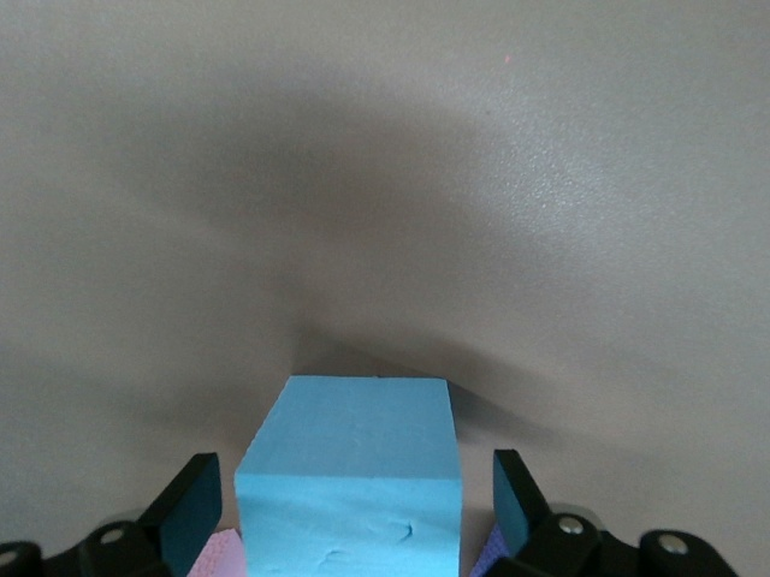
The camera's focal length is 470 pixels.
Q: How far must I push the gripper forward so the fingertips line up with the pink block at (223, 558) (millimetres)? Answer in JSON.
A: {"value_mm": 19}
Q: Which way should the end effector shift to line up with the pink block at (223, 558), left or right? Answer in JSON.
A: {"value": "left"}
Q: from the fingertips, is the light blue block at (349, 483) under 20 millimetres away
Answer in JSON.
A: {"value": false}
